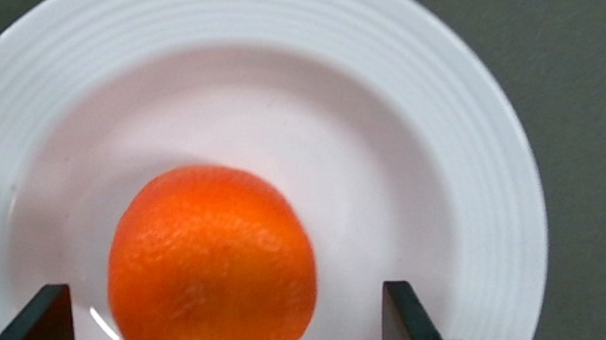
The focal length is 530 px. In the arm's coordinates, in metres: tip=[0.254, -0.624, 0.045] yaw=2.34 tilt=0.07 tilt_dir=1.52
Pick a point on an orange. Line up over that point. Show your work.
Orange: at (211, 288)
Going straight down, the gripper lands at: (230, 317)
Offset right in the picture ≈ -0.004 m
Offset up in the picture ≈ 0.014 m
Picture right, in the arm's axes = (cos(yaw), sin(yaw)) = (cos(2.34), sin(2.34)) = (-0.696, 0.718)
Picture up, in the arm's axes = (-sin(yaw), cos(yaw)) = (-0.718, -0.696)
Move = offset right × picture right + offset up × picture up = -0.004 × (-0.696, 0.718) + 0.014 × (-0.718, -0.696) = (-0.007, -0.013) m
Target = tip + move = (0.254, -0.624) + (-0.007, -0.013) = (0.247, -0.637) m
Length of the move = √((-0.007)² + (-0.013)²) = 0.015 m
Already lined up (within 0.02 m)? 0.015 < 0.02, so yes
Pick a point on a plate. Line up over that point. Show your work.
Plate: at (279, 63)
Going straight down, the gripper lands at: (230, 317)
Offset right in the picture ≈ 0.019 m
Offset up in the picture ≈ 0.077 m
Picture right, in the arm's axes = (cos(yaw), sin(yaw)) = (cos(2.34), sin(2.34)) = (-0.696, 0.718)
Picture up, in the arm's axes = (-sin(yaw), cos(yaw)) = (-0.718, -0.696)
Move = offset right × picture right + offset up × picture up = 0.019 × (-0.696, 0.718) + 0.077 × (-0.718, -0.696) = (-0.069, -0.040) m
Target = tip + move = (0.254, -0.624) + (-0.069, -0.040) = (0.185, -0.664) m
Length of the move = √((-0.069)² + (-0.040)²) = 0.080 m
Already lined up (within 0.02 m)? 0.080 ≥ 0.02, so no
